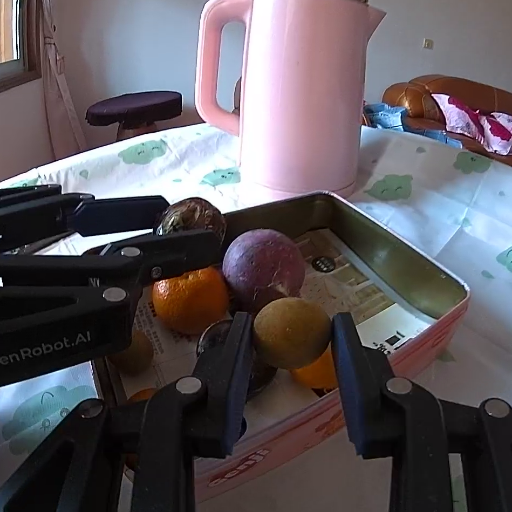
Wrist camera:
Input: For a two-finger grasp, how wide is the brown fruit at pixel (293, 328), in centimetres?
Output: about 2.6 cm
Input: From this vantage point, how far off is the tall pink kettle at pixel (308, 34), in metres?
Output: about 0.263 m
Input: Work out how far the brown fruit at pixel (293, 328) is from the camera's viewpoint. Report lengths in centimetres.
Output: about 10.8 cm
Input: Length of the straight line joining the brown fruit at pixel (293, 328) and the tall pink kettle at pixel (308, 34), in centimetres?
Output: about 26.6 cm
